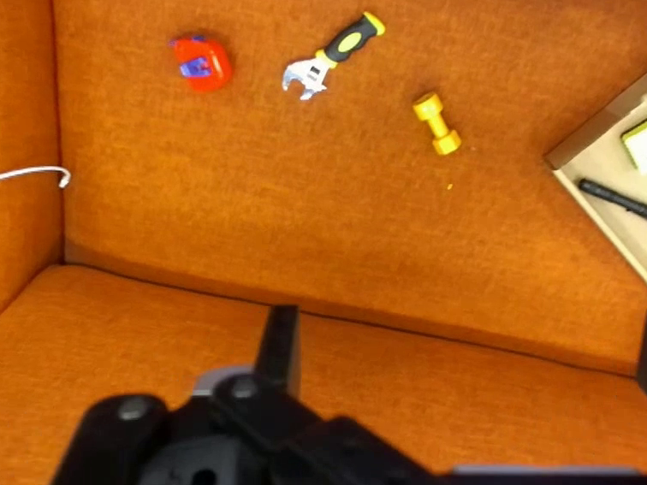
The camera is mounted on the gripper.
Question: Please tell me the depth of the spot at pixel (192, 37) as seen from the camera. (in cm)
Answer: 72.7

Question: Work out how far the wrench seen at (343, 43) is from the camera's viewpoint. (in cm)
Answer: 70.7

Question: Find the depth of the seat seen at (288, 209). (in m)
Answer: 0.823

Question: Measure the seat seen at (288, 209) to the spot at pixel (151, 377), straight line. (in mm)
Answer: 268

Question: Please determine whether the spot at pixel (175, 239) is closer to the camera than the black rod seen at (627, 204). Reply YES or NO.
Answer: NO

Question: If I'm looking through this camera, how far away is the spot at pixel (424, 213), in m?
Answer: 0.793

